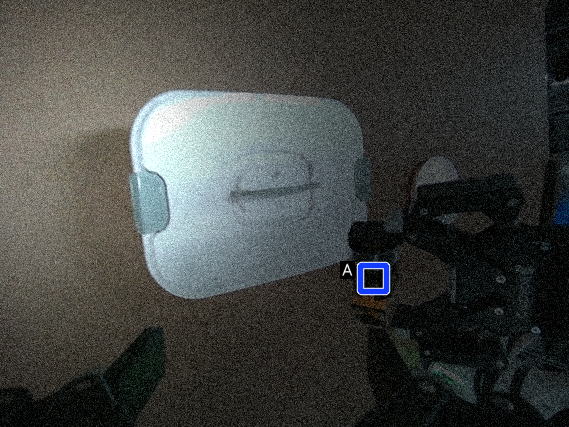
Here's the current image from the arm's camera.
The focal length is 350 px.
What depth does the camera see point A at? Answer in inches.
approx. 10.9 inches
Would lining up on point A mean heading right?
yes
